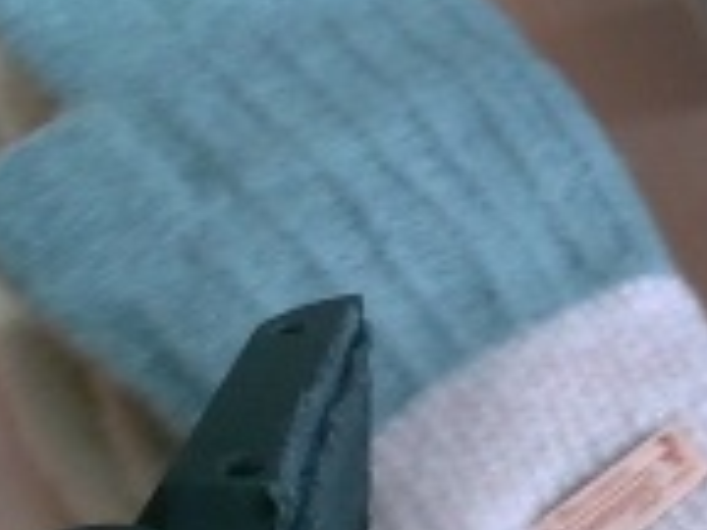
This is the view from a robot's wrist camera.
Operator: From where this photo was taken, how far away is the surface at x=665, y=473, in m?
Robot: 0.156 meters
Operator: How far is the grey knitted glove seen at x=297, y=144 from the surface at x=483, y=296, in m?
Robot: 0.038 meters
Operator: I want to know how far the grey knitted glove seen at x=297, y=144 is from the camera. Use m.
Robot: 0.171 meters
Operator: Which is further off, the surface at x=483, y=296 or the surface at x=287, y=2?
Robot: The surface at x=287, y=2
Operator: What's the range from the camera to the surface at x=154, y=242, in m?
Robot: 0.155 meters
